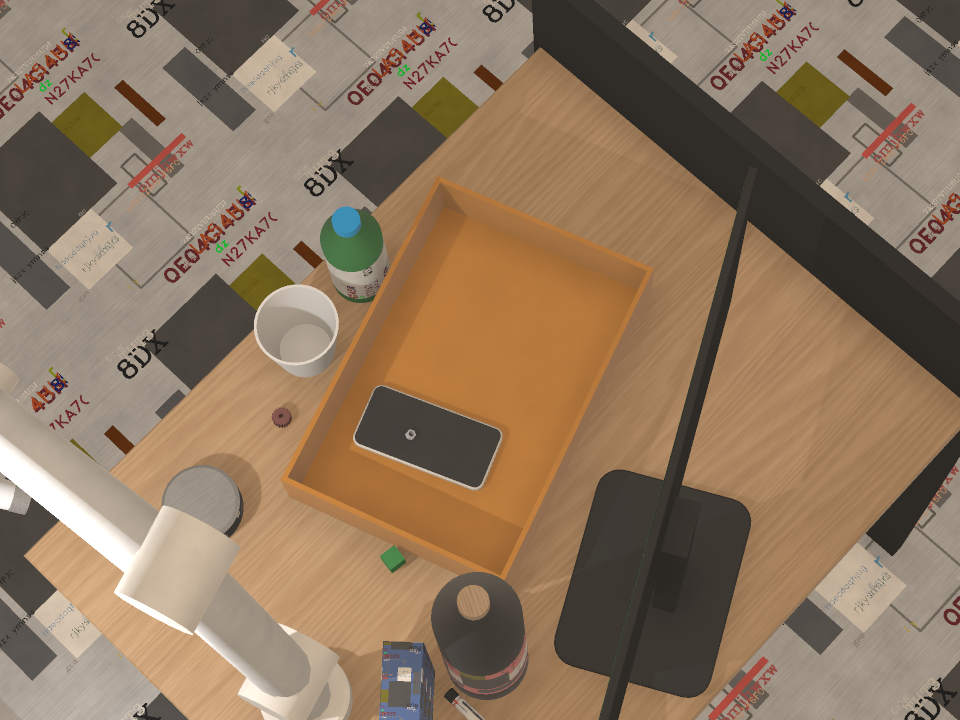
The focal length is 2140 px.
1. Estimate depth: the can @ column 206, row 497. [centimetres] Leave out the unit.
229
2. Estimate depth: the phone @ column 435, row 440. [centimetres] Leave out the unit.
232
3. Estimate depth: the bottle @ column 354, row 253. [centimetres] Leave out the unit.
226
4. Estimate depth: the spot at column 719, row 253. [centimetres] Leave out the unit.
239
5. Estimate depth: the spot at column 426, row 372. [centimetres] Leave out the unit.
236
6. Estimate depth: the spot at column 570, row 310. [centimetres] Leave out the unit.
237
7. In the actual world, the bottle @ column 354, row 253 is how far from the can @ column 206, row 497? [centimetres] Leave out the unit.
31
